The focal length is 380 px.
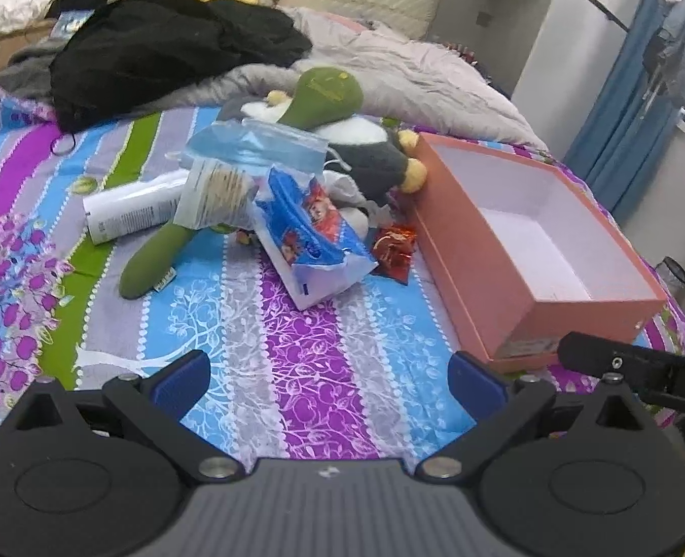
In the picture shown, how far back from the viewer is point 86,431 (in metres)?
0.06

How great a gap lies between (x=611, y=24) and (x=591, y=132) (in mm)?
792

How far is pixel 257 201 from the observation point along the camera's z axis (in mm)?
398

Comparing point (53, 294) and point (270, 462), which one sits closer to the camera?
point (270, 462)

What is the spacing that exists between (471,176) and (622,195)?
2089mm

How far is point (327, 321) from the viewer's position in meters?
0.39

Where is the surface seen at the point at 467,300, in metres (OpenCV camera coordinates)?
(0.140, 0.025, 0.411)

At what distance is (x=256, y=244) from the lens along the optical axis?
44.7 cm

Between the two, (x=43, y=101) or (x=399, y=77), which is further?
(x=399, y=77)

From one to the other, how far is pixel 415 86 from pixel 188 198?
0.64m

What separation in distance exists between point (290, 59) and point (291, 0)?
125.5 cm

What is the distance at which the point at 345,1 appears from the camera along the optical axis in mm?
1602

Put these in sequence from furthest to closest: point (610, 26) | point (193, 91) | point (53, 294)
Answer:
point (610, 26), point (193, 91), point (53, 294)

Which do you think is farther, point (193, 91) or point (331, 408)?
point (193, 91)

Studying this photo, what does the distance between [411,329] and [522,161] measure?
408mm

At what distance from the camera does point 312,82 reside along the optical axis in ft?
1.63

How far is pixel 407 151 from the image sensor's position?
1.872 ft

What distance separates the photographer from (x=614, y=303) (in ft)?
1.14

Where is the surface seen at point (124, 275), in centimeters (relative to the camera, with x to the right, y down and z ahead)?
(-22.3, -0.2, 34.5)

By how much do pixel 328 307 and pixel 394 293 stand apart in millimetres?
86

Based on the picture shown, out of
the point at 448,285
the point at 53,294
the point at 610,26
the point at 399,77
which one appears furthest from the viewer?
the point at 610,26

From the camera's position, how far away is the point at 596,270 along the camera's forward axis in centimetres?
53.4

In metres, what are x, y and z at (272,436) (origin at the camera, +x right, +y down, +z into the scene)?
(-0.057, 0.131, 0.291)
